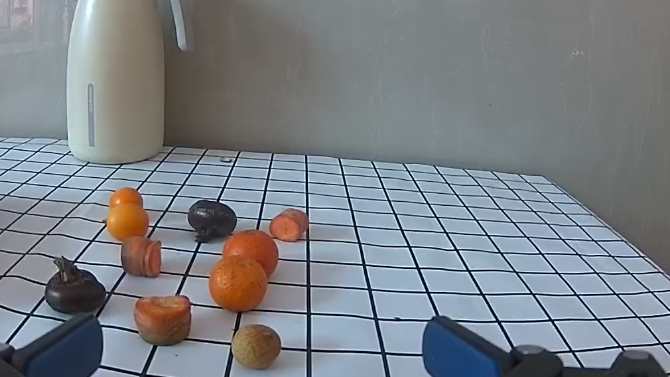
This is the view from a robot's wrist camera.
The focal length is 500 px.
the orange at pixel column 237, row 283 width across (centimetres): 3.9
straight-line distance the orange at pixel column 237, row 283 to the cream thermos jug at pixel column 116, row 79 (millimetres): 367
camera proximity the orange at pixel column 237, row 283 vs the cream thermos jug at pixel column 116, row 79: orange
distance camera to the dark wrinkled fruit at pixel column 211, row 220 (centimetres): 42.7
